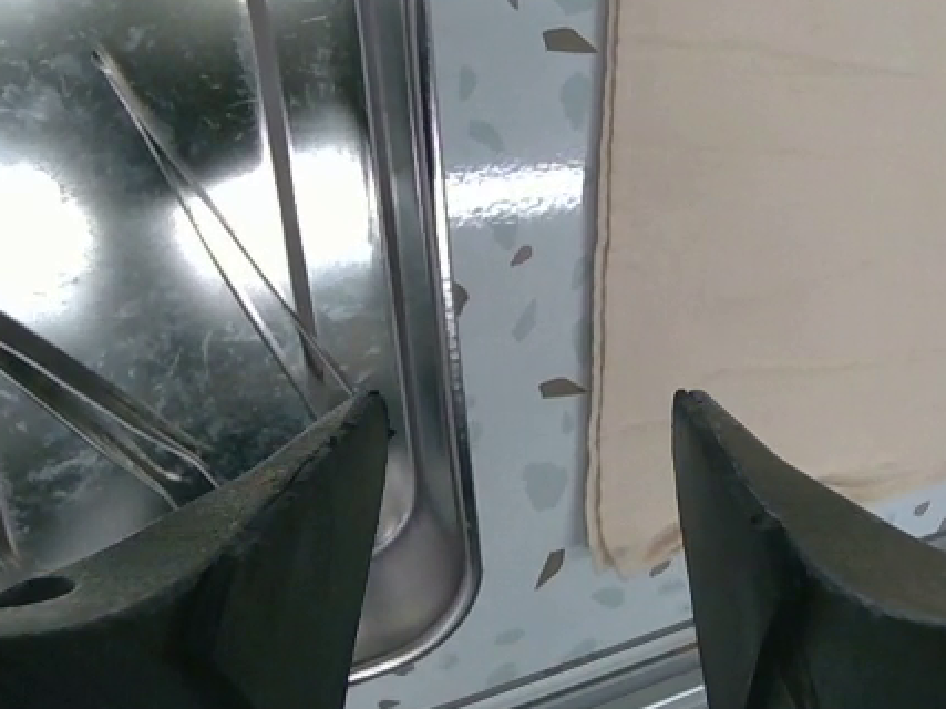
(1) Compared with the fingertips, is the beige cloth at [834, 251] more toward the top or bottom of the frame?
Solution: top
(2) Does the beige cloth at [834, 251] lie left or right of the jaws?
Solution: right
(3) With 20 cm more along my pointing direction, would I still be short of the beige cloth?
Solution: nope
